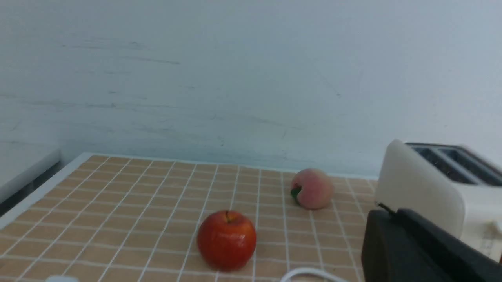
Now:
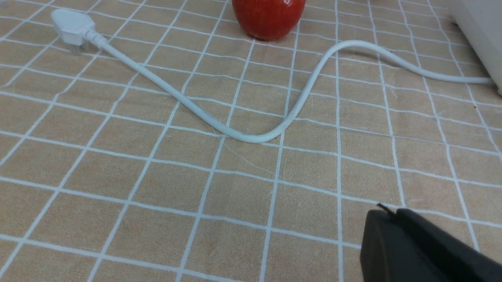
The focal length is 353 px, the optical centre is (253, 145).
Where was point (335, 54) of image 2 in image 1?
[288, 280]
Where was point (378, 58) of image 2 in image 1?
[322, 279]
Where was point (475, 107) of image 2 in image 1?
out of view
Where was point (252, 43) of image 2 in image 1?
[216, 275]
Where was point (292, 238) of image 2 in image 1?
out of view
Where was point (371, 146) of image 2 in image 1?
out of view
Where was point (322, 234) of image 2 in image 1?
out of view
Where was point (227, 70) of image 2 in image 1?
out of view
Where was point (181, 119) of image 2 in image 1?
out of view
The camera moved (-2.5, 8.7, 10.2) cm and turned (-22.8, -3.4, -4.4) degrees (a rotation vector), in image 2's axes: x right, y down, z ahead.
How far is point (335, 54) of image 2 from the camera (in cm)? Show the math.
Same point in image 1: (288, 280)
Lens distortion: small
Corrected for the turn = (288, 280) rotated by (22.8, 3.4, 4.4) degrees = (302, 137)
Disparity in y = 137 − 54 = 83 px
Pixels from centre = 137 − 145 = -8 px
Depth = (focal length × move down − pixels from centre × move ahead) ÷ disparity = (353 × 8.7 − (-8) × 10.2) ÷ 83 = (3071.1 − (-81.6)) ÷ 83 = 3152.7 ÷ 83 = 38.0 cm
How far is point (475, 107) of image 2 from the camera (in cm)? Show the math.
Same point in image 1: out of view, so can't triangulate
Depth ≈ 35.9 cm
